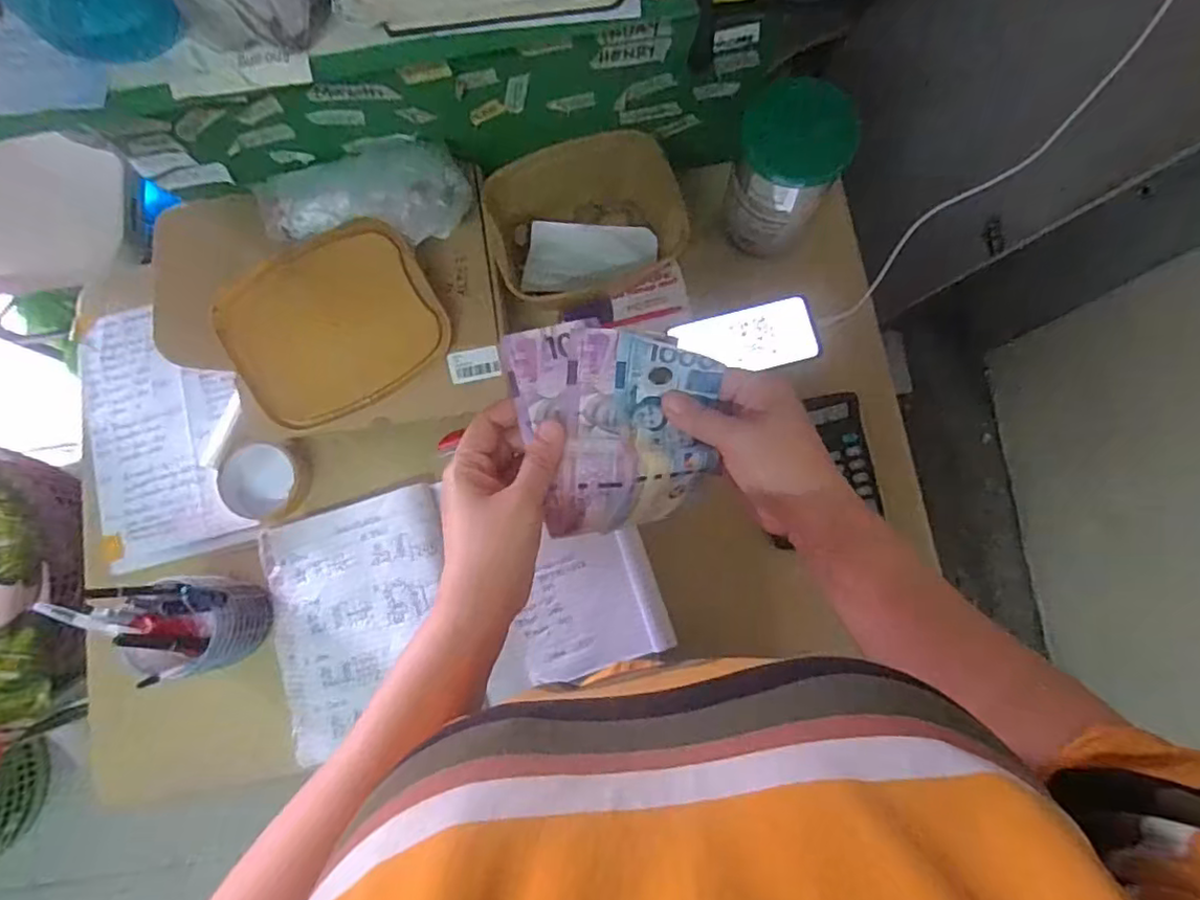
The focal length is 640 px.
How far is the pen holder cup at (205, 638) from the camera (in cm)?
61.0
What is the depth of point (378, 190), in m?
0.596
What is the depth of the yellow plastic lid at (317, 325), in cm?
62.0
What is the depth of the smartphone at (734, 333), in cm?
69.4
